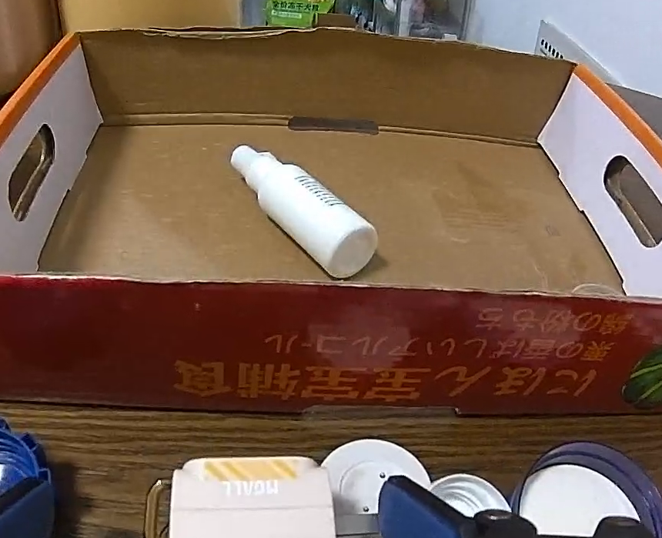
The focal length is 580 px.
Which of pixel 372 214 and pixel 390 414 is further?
pixel 372 214

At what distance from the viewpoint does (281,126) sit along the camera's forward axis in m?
0.367

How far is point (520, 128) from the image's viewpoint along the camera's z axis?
1.253ft

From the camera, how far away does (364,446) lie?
0.190 meters

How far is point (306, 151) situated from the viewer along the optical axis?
0.346m

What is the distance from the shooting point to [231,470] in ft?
0.477

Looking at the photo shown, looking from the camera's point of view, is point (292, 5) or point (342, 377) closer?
point (342, 377)

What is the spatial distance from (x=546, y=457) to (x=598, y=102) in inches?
9.17

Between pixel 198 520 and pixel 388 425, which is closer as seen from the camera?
pixel 198 520

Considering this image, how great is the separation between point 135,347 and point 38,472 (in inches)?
1.97

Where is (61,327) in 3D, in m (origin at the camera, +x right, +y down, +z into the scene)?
(-0.082, 0.017, 0.162)

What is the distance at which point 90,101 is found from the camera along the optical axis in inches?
13.00

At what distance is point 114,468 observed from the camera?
18.0 centimetres

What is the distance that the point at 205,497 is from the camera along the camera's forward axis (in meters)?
0.138

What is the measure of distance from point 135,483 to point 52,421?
42mm

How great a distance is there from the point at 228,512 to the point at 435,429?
0.099m

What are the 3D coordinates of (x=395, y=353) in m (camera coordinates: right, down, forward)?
(0.021, 0.026, 0.181)
